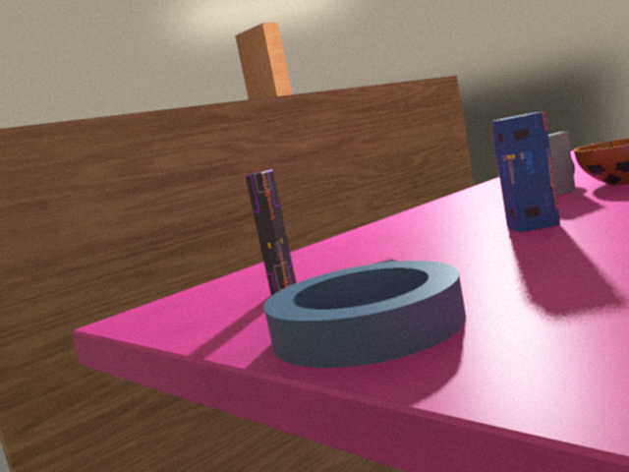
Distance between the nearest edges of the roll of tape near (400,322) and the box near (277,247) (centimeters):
7.0
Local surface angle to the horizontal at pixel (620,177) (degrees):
39
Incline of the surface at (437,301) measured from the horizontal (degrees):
90
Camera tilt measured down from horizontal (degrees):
9
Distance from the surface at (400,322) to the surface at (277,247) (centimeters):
17.9
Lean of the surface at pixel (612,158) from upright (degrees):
14
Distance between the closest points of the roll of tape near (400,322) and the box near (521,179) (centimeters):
16.9
